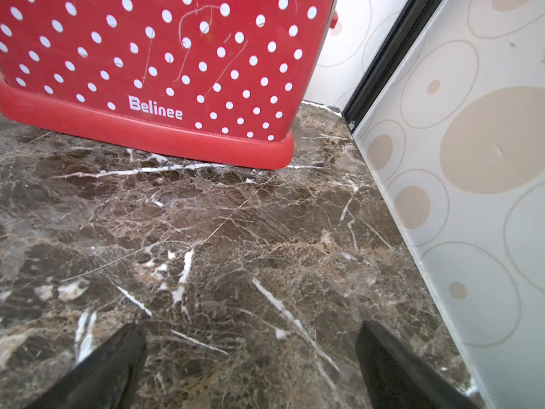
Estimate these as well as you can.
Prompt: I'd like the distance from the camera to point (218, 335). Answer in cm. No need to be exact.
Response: 15 cm.

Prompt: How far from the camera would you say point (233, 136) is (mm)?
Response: 215 mm.

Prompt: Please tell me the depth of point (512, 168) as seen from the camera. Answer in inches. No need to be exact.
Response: 10 in.

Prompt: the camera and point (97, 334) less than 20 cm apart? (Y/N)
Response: Y.

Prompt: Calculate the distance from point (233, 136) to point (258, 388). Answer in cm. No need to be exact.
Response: 19 cm.

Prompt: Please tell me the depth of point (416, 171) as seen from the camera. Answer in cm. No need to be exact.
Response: 35 cm.

